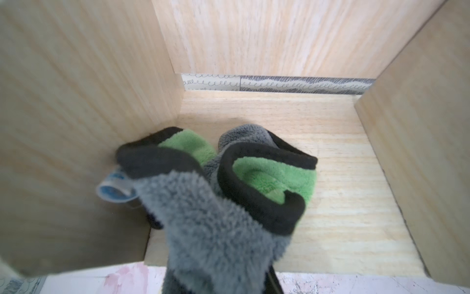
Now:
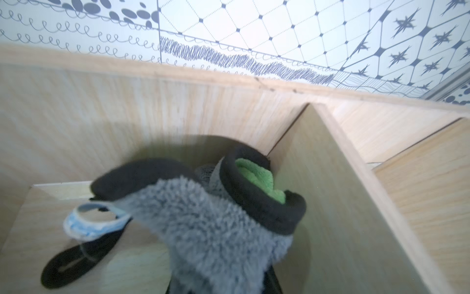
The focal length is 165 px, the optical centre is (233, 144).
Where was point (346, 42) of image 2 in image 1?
out of view
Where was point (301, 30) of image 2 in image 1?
out of view
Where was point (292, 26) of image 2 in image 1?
out of view
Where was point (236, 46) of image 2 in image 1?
out of view
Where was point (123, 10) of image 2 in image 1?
out of view
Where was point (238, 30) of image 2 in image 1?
out of view
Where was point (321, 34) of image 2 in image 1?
out of view
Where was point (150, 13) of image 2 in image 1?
out of view
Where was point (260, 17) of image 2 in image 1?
out of view
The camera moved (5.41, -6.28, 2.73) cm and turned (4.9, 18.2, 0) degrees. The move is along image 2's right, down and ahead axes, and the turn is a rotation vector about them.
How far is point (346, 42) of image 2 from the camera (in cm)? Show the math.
In image 1: out of view, so can't triangulate
Depth by eye ~ 35.9 cm
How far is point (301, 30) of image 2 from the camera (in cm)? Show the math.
In image 1: out of view, so can't triangulate
Depth by eye ~ 32.8 cm
